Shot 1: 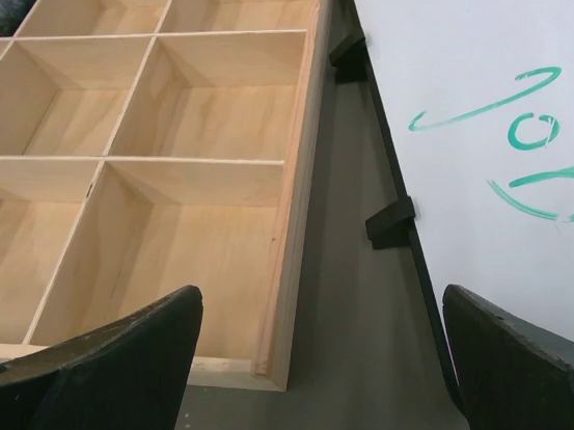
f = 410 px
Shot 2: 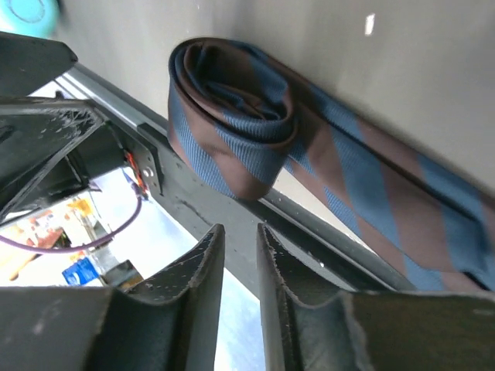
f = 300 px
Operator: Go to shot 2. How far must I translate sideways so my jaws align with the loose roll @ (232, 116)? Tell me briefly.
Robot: 0.3 cm to the left, more or less.
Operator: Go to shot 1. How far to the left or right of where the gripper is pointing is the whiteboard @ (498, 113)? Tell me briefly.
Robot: Should be 8.8 cm to the right.
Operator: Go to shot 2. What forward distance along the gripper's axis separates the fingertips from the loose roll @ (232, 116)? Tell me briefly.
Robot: 3.5 cm from the fingertips.
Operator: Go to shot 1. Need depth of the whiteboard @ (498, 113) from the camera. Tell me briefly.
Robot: Roughly 20.5 cm from the viewpoint.
